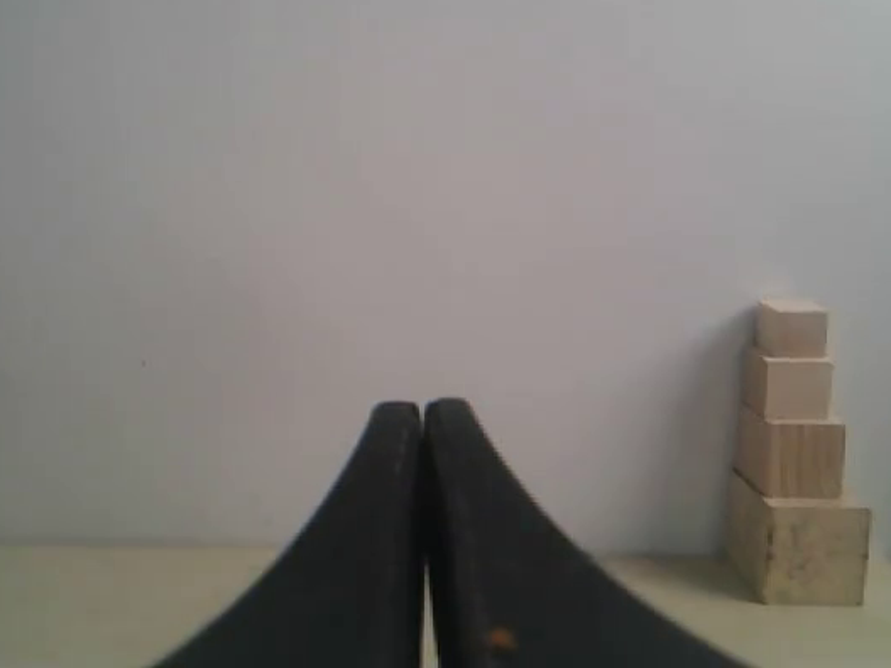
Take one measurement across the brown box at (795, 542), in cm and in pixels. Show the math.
Real size: about 8.1 cm
Edges: (788, 602), (801, 499)
Apparent size = sqrt((801 - 788)^2 + (602 - 499)^2) = 104 px
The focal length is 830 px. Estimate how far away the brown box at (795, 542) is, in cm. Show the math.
Depth = focal length * real size / apparent size = 830 * 8.1 / 104 = 64.6 cm
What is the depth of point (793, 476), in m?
0.642
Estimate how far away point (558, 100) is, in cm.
66.5
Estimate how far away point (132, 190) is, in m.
0.671
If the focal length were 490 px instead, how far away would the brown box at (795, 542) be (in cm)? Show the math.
Depth = focal length * real size / apparent size = 490 * 8.1 / 104 = 38.2 cm
